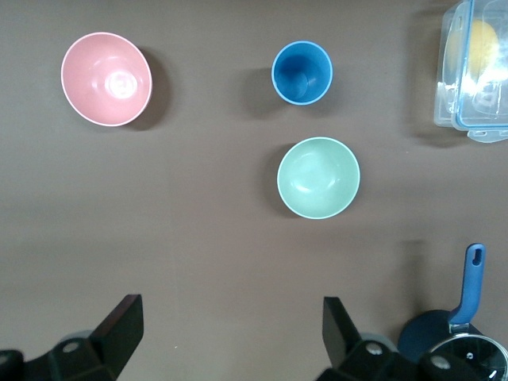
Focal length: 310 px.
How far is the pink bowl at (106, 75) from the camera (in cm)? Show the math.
Actual size ~ 13.3 cm
Opposite edges: (75, 109), (136, 48)
Size in the image = sqrt((136 - 75)**2 + (109 - 48)**2) = 86 px
Distance from the camera = focal length * actual size / size in the image = 310 * 13.3 / 86 = 47.9 cm
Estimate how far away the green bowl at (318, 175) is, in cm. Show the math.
Actual size ~ 13.4 cm
Opposite edges: (318, 137), (318, 218)
Size in the image = 218 - 137 = 81 px
Distance from the camera = focal length * actual size / size in the image = 310 * 13.4 / 81 = 51.3 cm
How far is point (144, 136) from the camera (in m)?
0.530
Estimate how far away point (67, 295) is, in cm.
58.7
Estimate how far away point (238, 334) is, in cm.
61.2
